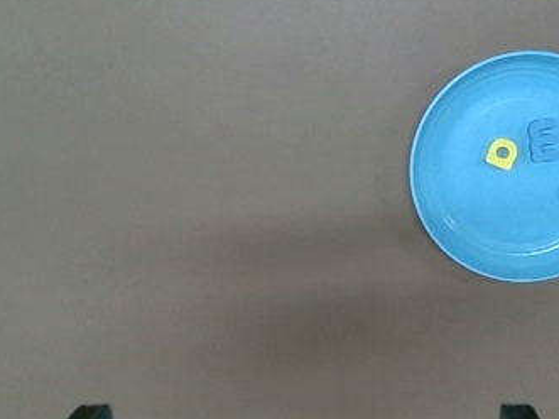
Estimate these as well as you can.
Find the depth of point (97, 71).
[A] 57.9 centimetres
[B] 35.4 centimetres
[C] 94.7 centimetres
A
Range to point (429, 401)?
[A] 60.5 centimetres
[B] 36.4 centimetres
A
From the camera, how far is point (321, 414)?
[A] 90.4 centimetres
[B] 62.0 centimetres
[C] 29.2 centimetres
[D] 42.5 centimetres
B
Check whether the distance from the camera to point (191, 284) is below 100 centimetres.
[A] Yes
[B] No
A
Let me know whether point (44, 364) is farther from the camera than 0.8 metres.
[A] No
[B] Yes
A
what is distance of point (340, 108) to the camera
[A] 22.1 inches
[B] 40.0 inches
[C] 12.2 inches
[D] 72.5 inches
A
